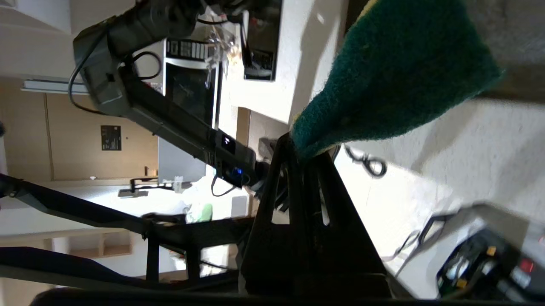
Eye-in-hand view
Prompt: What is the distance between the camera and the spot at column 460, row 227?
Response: 91.0 centimetres.

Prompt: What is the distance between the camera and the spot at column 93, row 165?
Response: 316.6 centimetres.

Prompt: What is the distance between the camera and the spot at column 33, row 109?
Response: 278.6 centimetres.

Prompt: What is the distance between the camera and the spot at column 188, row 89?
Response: 141.5 centimetres.

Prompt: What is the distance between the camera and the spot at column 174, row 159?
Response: 182.3 centimetres.

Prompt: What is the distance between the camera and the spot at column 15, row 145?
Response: 282.0 centimetres.

